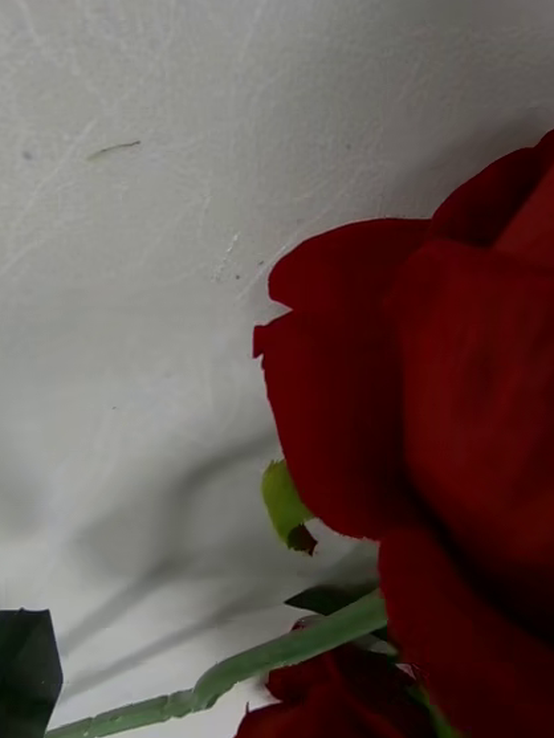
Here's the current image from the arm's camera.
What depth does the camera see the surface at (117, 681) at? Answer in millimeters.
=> 151
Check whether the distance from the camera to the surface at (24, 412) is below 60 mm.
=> Nope
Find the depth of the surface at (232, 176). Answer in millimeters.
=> 66
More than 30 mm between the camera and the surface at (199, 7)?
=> Yep
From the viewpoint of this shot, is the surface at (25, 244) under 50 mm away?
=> Nope
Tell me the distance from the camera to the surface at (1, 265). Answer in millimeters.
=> 71
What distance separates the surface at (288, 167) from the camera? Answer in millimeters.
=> 66
